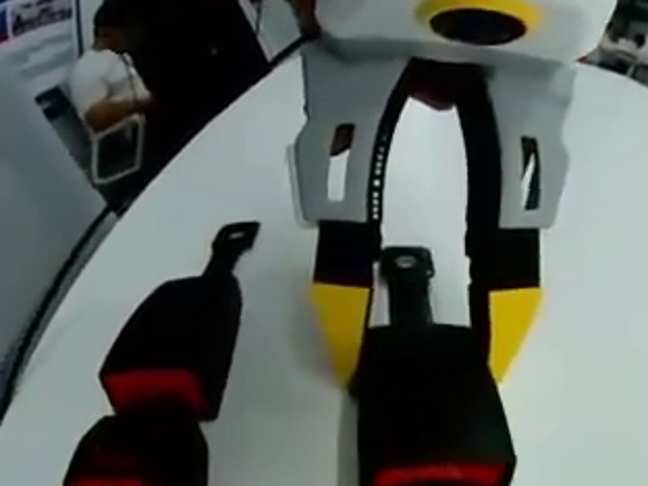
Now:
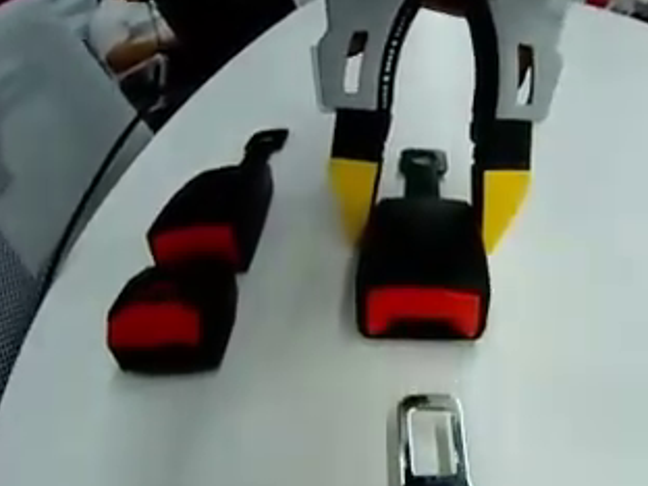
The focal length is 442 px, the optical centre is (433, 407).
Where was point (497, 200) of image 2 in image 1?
[505, 325]
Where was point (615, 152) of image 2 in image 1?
[616, 234]
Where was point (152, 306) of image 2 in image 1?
[110, 481]
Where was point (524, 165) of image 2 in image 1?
[533, 281]
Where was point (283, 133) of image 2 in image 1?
[253, 228]
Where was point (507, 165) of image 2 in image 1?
[515, 283]
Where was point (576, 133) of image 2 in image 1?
[573, 215]
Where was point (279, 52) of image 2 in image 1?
[251, 123]
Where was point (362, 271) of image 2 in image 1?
[356, 438]
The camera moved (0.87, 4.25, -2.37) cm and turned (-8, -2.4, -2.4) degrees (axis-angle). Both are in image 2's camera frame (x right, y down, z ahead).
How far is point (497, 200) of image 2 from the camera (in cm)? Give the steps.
Same point in image 1: (505, 325)
Lens distortion: too large to triangulate
Depth ≈ 18.2 cm
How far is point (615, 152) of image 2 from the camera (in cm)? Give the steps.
Same point in image 1: (616, 234)
Lens distortion: too large to triangulate
Depth ≈ 29.3 cm
